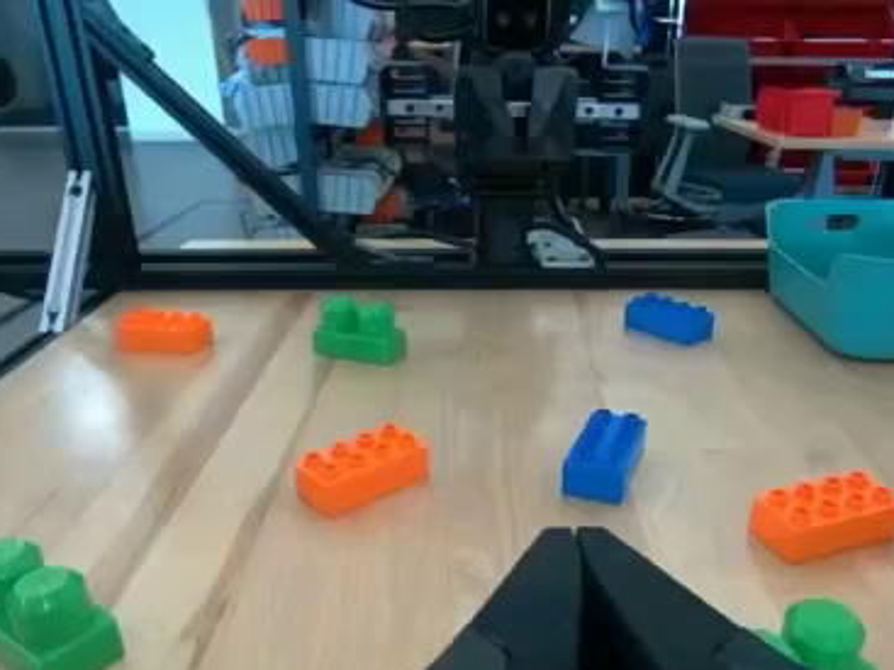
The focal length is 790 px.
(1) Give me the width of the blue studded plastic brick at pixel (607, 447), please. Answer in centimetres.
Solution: Around 3.3 cm.
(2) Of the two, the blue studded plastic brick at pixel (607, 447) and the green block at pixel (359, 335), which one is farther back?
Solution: The green block.
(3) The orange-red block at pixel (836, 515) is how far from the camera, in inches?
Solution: Around 14.2 in.
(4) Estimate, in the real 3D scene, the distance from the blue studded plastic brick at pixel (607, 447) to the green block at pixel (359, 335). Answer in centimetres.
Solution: Around 22.5 cm.
